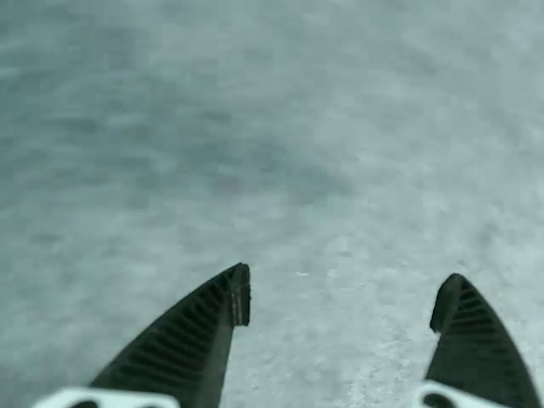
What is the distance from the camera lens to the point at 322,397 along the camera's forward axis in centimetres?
18.8

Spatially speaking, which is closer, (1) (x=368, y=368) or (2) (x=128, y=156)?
(2) (x=128, y=156)

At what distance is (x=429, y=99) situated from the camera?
14.4cm

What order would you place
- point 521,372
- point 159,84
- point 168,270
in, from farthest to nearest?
point 168,270
point 159,84
point 521,372

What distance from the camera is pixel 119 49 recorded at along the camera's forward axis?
138 millimetres

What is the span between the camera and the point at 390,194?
0.155 meters

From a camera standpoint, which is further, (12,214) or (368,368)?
(368,368)

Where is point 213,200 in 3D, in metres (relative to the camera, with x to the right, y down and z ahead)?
(-0.023, -0.002, 0.155)

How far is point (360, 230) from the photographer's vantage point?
0.160 metres

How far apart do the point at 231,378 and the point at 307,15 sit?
160mm

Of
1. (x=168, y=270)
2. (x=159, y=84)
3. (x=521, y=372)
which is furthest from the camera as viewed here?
(x=168, y=270)

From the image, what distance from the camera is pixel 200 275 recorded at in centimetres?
16.6

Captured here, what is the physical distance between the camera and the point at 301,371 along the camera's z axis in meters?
0.183

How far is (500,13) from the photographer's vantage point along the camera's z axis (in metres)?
0.136

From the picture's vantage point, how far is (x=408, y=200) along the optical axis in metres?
0.157

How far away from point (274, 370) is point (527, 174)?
0.459 ft

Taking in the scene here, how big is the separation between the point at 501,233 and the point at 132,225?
154mm

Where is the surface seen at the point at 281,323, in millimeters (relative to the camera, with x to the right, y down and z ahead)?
(4, 54, 175)

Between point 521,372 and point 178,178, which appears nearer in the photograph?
point 521,372

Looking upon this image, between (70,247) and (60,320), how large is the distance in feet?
0.123

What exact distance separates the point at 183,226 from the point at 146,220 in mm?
15

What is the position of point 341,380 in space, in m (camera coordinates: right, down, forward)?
(0.033, 0.085, 0.185)

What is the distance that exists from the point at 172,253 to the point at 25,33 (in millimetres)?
95
